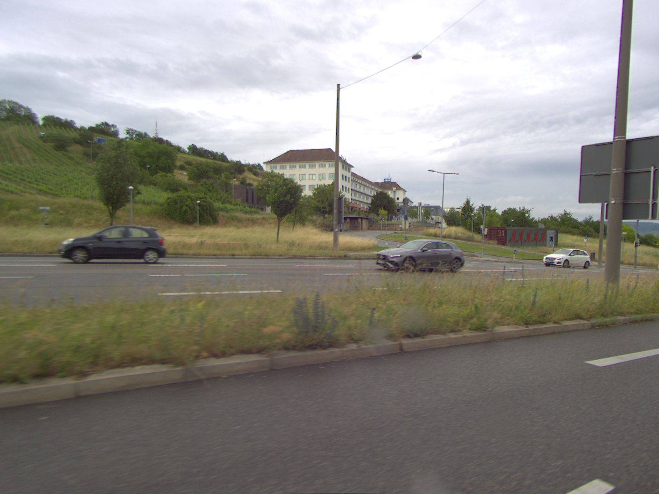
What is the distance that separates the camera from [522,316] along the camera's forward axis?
7558 millimetres

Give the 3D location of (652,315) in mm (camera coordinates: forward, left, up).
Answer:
(9459, -7727, -1578)

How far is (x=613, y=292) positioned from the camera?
9.40 meters

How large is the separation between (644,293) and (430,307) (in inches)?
258

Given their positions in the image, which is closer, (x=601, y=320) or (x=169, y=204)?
(x=601, y=320)

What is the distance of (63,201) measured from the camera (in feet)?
165

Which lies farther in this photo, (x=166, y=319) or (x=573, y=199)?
(x=573, y=199)

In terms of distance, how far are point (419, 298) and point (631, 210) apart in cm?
861

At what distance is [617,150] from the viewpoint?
11768 mm

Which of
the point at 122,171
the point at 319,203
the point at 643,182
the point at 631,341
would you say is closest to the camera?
the point at 631,341

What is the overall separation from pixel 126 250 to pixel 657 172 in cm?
1823

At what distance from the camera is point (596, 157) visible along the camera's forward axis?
1255 centimetres

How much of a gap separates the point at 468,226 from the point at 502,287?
224 feet

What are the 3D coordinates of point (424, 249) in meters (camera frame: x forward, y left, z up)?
(18.18, -4.29, -0.12)

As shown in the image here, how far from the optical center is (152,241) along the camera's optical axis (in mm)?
16718

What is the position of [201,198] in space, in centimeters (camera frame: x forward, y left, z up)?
(5828, 1818, 658)

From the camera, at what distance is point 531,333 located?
7.37m

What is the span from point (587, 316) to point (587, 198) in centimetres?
601

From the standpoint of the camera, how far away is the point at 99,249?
52.5 feet

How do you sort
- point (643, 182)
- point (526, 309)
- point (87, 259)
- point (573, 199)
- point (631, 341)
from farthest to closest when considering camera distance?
1. point (87, 259)
2. point (573, 199)
3. point (643, 182)
4. point (526, 309)
5. point (631, 341)

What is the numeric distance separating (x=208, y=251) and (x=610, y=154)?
63.7ft

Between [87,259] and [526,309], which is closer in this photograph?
[526,309]

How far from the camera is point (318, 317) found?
220 inches
